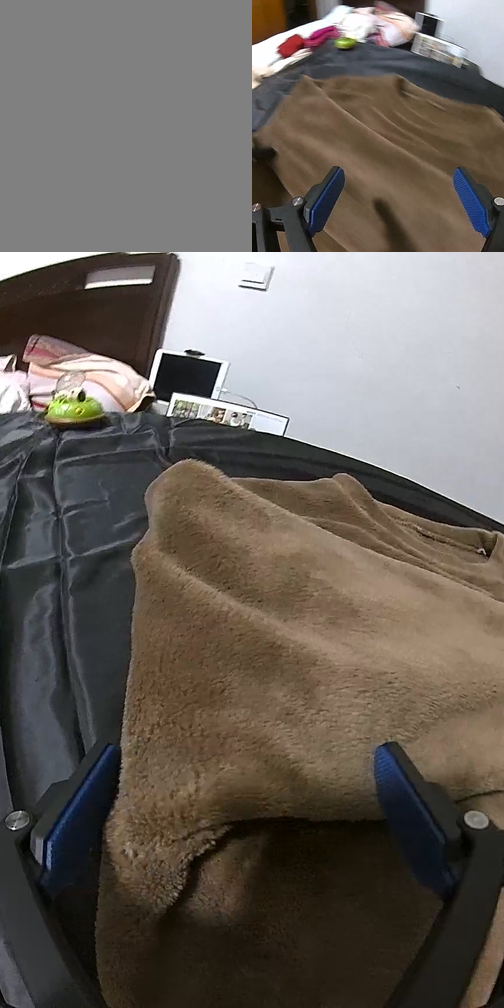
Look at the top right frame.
Could you check which is nearer to the camera, the point at (467, 218) or the point at (462, 85)?
Answer:
the point at (467, 218)
Find the distance between the point at (341, 101) and the point at (497, 178).
Answer:
29cm
How far is the point at (424, 176) to the point at (467, 218)?
Answer:
7cm
Is the point at (341, 101) nearer to the camera than the point at (497, 178), or the other way round?
Answer:
the point at (497, 178)
Which one is more distant from the lens: the point at (324, 11) or the point at (402, 216)?
Answer:
the point at (324, 11)
Report the point-to-point distance between the point at (324, 11) and the point at (402, 216).
Answer:
367cm
